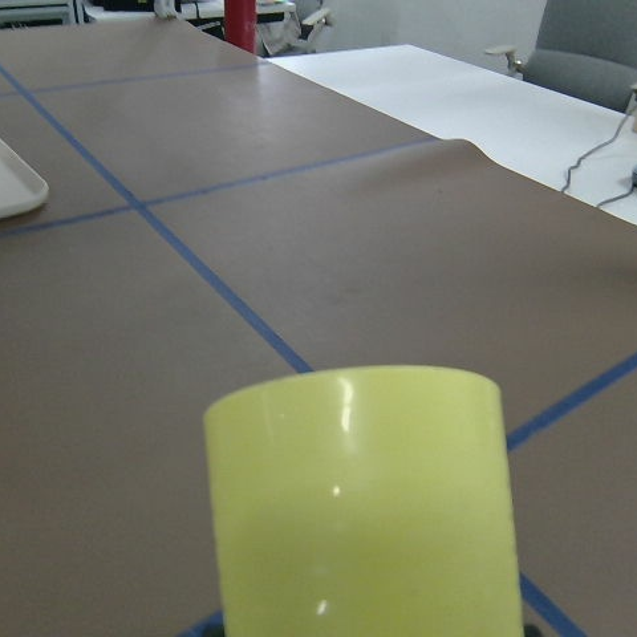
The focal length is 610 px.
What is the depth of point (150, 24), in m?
1.22
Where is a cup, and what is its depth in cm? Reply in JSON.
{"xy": [361, 483], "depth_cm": 11.9}
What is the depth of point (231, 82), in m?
0.93
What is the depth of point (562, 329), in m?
0.46
